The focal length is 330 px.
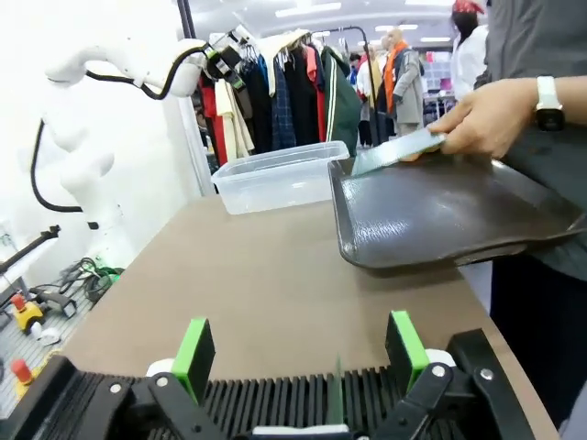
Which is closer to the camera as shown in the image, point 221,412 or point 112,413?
point 112,413

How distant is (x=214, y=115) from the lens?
1.958 m

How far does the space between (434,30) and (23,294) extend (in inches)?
349.96

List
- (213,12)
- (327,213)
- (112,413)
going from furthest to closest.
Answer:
(213,12)
(327,213)
(112,413)

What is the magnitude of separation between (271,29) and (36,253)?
5703mm

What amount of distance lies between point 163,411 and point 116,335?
0.408m

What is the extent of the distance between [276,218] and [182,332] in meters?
0.380

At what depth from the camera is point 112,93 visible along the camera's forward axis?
1.735m

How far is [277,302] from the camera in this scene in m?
0.433

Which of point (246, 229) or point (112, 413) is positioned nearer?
point (112, 413)

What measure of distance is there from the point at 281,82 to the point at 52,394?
6.012 ft

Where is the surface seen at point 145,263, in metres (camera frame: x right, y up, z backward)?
(-0.308, -0.075, -0.637)

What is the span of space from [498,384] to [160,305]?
1.579 ft

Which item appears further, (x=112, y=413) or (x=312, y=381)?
(x=312, y=381)

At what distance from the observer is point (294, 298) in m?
0.434

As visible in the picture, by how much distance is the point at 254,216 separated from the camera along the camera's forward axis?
0.767 m

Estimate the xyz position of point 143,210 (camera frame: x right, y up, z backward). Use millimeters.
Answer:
(-974, 110, -1992)

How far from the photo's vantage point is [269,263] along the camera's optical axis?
54.3cm

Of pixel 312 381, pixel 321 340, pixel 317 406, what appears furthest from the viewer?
pixel 321 340

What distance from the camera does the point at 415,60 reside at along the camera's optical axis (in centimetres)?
277.0

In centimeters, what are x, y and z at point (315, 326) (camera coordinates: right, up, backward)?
(2.5, -11.5, -37.1)

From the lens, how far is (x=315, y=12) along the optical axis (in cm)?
475.5

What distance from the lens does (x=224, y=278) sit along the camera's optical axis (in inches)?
20.61
